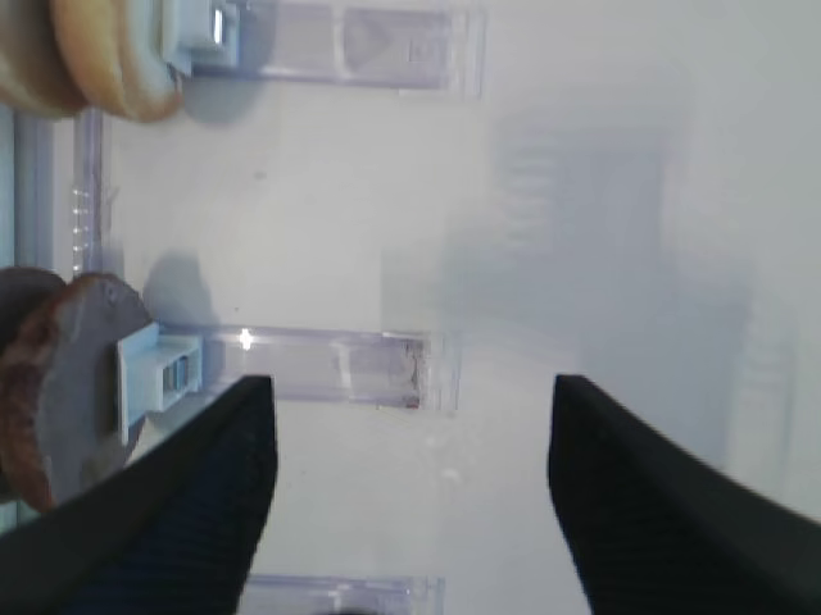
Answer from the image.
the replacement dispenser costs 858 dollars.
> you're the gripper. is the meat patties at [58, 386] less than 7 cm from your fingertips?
Nope.
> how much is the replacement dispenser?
it costs 858 dollars.
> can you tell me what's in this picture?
two dark gripper fingers reach over a shiny pale surface with clear plastic rails, with brown patty-like discs and tan bun-like pieces along the left side.
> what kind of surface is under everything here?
it's a smooth, shiny, whitish surface with some reflections on it.
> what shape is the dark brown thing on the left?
it's round and flat, like a disc.
